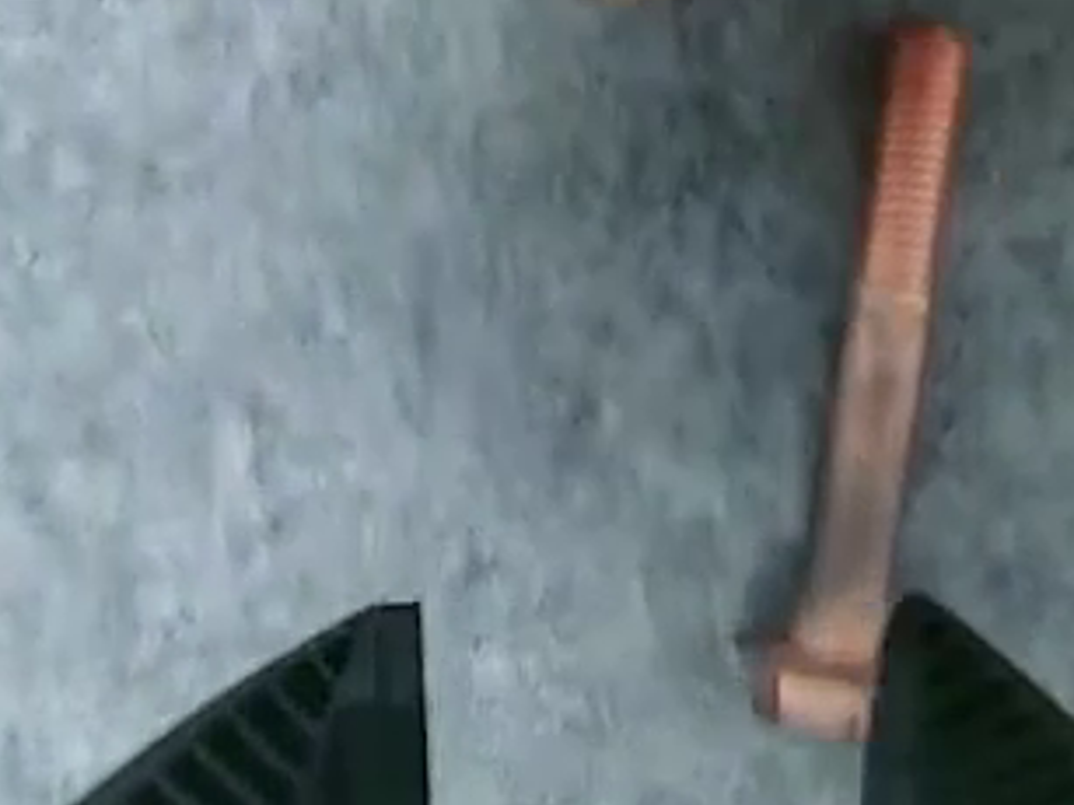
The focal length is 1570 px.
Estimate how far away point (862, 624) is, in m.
0.168
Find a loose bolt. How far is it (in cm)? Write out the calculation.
Pixel: (883, 358)
Edges: (808, 731), (925, 27)
Size in the image = √((925 - 808)² + (731 - 27)²) = 714 px
Actual size ≈ 7.5 cm
Distance from the camera = focal length · actual size / size in the image = 1570 · 7.5 / 714 = 16.5 cm
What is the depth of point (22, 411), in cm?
17.2
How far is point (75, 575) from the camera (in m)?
0.175
